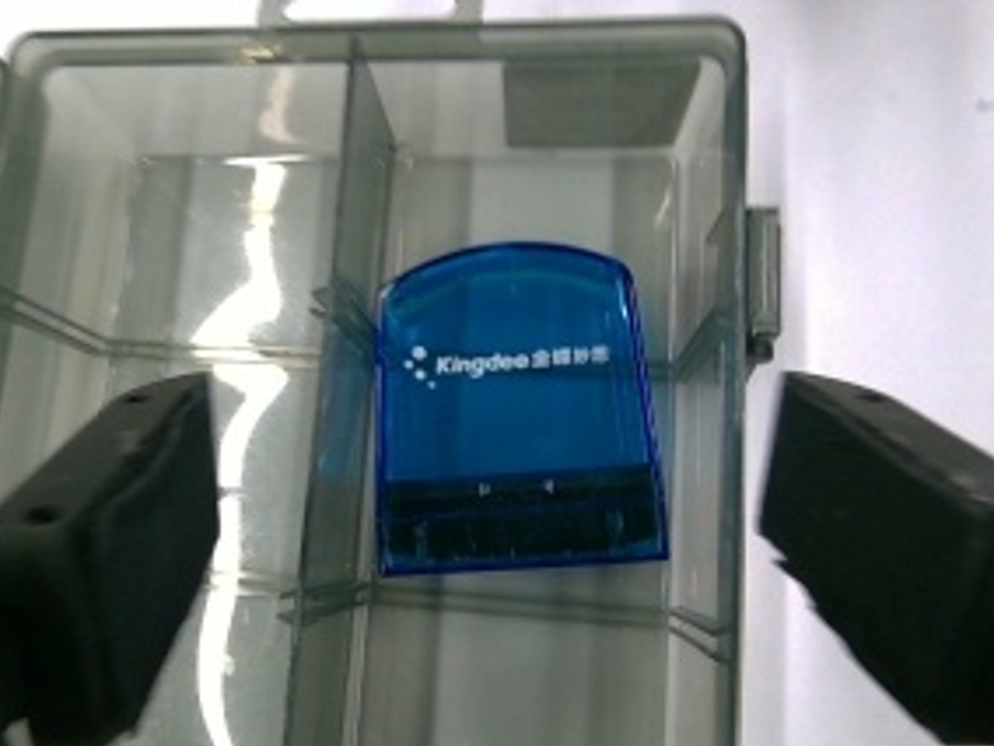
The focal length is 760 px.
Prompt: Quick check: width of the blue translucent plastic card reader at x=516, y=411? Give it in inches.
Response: 1.9 inches

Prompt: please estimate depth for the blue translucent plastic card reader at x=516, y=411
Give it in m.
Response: 0.134 metres

